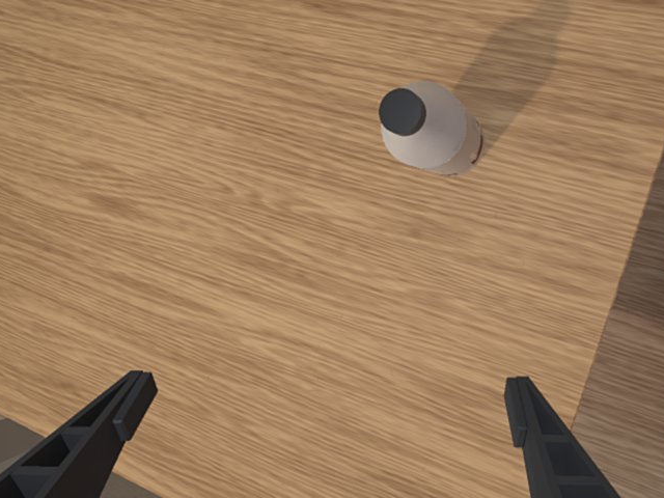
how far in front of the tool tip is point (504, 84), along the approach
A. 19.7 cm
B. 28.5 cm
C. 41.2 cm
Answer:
C.
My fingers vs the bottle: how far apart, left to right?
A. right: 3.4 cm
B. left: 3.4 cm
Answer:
A.
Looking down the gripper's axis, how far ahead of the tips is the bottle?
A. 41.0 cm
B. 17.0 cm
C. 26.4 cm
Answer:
C.
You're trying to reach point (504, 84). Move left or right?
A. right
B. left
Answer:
A.
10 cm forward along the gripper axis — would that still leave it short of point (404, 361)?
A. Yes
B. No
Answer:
A.
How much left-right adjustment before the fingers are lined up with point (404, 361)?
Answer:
right: 1.4 cm
